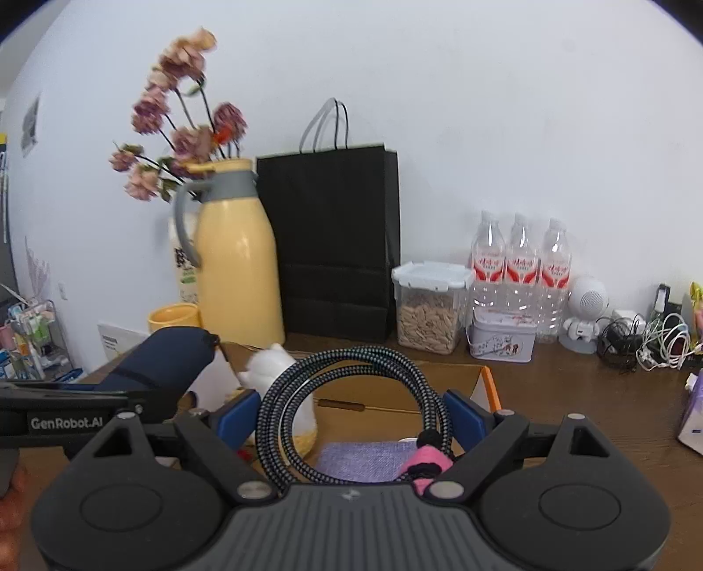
Query: Quick one: depth of the box near (488, 382) in meters?
Result: 0.302 metres
Query: Please identify which of the purple cloth near (365, 459) and the surface at (105, 310) is nearest the camera.
Result: The purple cloth near (365, 459)
Query: Find the depth of the surface at (198, 385). Use meters.
Result: 0.346 metres
